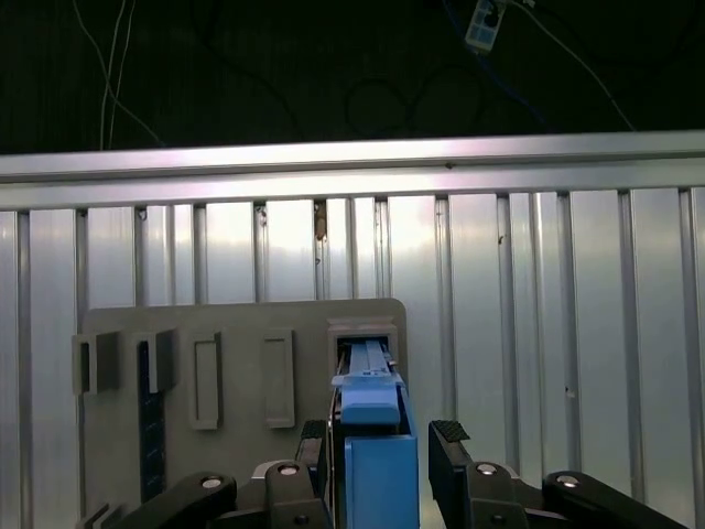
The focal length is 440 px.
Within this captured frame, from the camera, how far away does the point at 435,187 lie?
0.28 meters

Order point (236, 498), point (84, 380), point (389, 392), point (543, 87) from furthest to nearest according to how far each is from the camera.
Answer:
point (543, 87) → point (84, 380) → point (389, 392) → point (236, 498)

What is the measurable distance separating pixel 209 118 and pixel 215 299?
39.12 inches

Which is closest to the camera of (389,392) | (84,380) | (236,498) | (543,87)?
(236,498)

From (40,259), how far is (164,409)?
0.13 m

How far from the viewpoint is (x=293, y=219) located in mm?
287

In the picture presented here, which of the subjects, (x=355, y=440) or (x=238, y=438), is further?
(x=238, y=438)

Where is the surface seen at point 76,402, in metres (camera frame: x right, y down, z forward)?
(-0.180, 0.087, 0.284)

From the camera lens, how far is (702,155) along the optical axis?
282 millimetres

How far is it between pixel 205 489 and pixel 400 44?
48.21 inches

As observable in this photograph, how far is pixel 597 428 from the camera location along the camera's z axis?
0.917 feet

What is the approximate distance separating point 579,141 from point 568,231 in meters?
0.06

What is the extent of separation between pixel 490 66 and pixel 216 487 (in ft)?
4.08

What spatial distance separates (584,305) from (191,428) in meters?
0.26

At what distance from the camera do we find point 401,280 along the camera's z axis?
28.4 centimetres

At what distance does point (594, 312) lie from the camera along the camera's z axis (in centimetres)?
28.2

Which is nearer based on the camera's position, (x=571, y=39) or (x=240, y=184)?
(x=240, y=184)

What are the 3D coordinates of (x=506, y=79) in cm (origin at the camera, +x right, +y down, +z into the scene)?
(40.4, -49.7, 112.7)

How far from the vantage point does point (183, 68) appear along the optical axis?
3.766ft

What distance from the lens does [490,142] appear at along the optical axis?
0.28 m

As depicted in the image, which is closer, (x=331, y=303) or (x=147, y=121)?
(x=331, y=303)

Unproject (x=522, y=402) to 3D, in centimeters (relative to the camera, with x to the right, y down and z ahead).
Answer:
(11.1, 8.5, 28.1)

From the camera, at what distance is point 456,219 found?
0.29 metres
